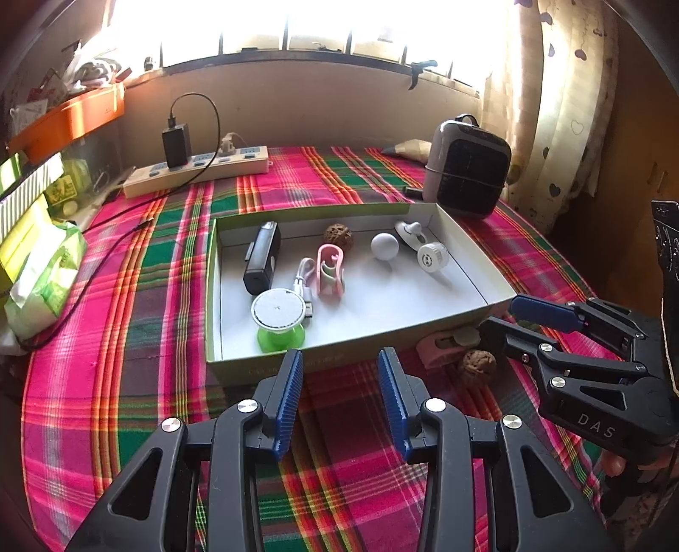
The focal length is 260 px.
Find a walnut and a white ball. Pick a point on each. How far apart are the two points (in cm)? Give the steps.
Walnut: at (337, 238), depth ≈ 22.6 cm
White ball: at (385, 246), depth ≈ 23.2 cm
Offset across the image ≈ 4.4 cm
Depth offset = 23.2 − 22.6 = 0.6 cm
Distance = √(offset across the image² + depth offset²) = √(4.4² + 0.6²) = 4.4 cm
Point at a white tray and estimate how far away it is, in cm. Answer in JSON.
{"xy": [475, 271], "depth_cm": 23.3}
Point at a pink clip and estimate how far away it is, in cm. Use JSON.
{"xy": [331, 269], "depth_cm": 21.1}
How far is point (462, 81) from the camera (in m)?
0.472
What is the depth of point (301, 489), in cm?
11.2
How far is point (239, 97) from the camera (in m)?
0.406
